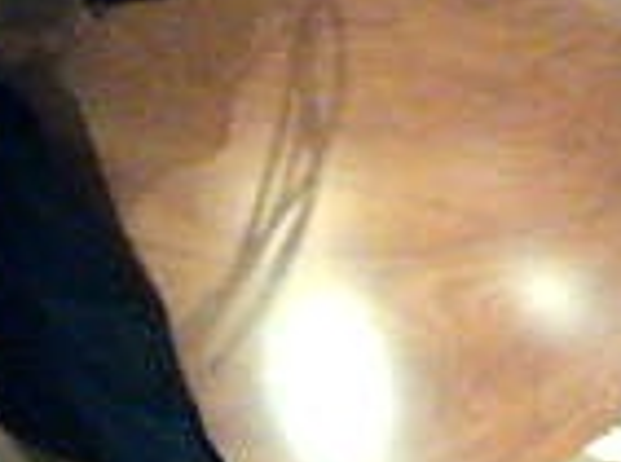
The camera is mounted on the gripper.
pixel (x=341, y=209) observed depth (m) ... 0.16
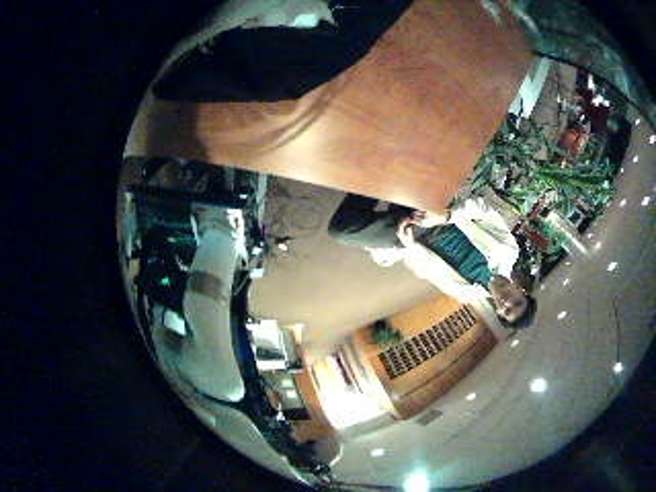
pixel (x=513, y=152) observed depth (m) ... 0.52
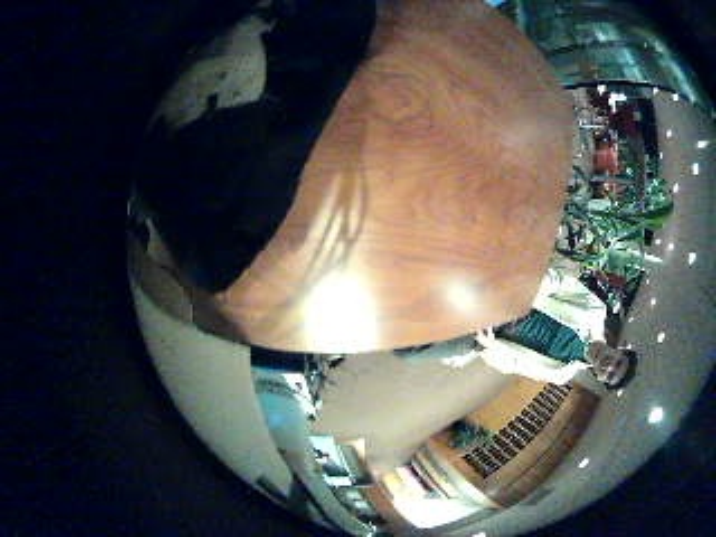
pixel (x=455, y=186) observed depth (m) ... 0.17
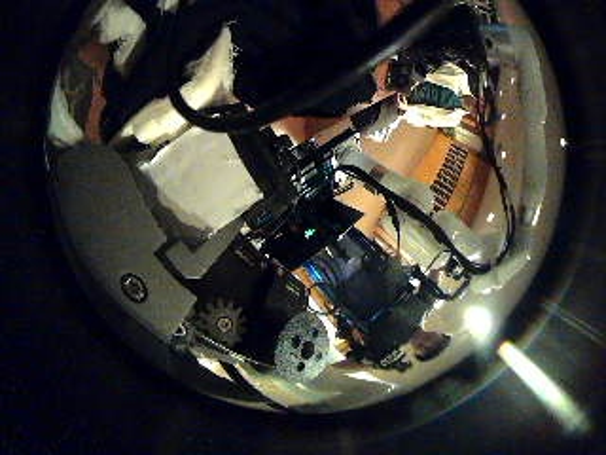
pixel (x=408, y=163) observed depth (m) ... 3.56
